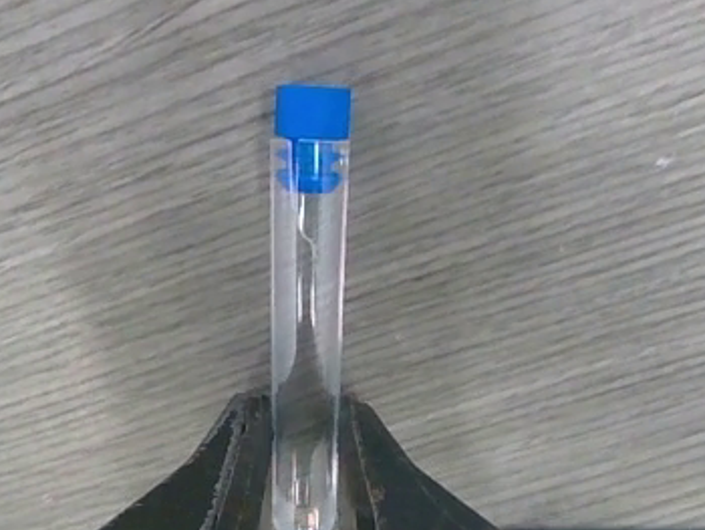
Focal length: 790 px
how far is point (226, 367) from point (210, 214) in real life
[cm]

Somewhere around 2.9 centimeters.

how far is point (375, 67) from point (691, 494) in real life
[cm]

Somewhere around 10.2 centimeters.

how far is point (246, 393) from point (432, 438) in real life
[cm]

Somewhere around 3.7 centimeters.

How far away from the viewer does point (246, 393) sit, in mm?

About 148 millimeters from the camera.

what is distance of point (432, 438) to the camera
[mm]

Its depth is about 152 millimeters.

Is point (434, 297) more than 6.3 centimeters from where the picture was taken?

Yes

